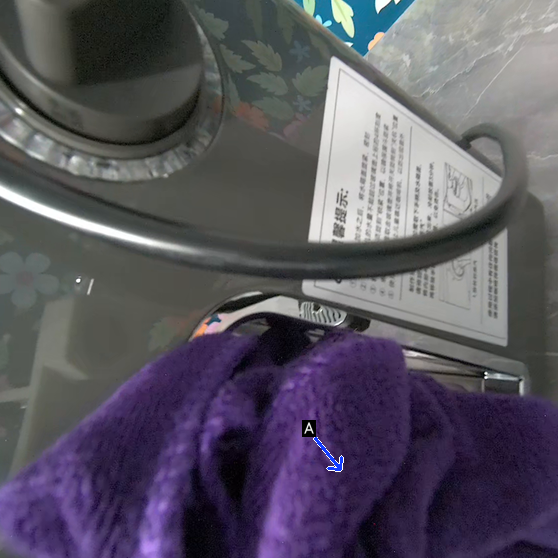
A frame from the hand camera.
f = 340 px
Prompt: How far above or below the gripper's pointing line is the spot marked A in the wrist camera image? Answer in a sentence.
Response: Offset is 1.7 inches up.

